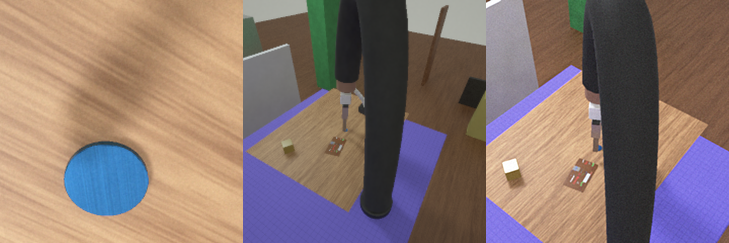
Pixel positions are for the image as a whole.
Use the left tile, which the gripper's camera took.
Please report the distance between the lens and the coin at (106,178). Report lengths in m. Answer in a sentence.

That's 0.11 meters.

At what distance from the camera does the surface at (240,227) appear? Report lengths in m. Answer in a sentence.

I'd estimate 0.12 meters.

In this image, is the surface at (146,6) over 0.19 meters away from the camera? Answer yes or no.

no

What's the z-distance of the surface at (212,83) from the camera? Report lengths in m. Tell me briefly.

Close to 0.10 meters.

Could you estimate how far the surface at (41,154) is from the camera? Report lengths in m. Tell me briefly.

Around 0.11 meters.

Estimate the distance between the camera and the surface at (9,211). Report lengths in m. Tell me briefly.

Depth: 0.12 meters.

